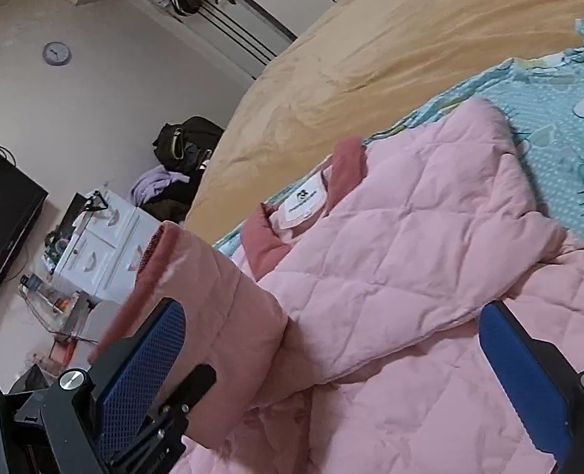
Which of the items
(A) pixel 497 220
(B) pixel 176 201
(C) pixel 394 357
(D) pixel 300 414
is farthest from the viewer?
(B) pixel 176 201

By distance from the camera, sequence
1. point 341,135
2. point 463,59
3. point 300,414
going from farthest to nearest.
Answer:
point 341,135, point 463,59, point 300,414

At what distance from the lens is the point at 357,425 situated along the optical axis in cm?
26.2

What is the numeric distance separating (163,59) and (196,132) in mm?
1098

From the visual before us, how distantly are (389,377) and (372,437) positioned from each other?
0.167ft

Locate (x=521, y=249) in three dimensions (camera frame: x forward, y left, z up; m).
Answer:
(0.211, -0.154, -0.011)

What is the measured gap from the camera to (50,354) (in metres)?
1.481

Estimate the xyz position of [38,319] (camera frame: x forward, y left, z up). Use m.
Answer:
(1.510, 1.314, -0.452)

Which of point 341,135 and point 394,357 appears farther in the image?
point 341,135

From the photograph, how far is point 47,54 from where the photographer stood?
204.1cm

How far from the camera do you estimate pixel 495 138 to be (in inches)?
10.59

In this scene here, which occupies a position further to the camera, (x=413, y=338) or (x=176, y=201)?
(x=176, y=201)

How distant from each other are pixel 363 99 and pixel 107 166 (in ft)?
6.800

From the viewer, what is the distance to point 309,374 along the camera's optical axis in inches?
12.37

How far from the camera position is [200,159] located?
2.187 m

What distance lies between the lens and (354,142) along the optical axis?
46.6 centimetres

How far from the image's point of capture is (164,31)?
296.2cm

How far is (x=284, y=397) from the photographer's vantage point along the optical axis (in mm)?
340

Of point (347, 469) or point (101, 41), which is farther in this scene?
point (101, 41)

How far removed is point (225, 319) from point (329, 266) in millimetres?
106

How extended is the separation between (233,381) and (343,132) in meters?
0.450

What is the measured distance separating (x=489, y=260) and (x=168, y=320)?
216mm

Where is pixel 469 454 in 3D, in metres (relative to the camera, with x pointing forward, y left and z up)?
(0.173, -0.102, -0.136)
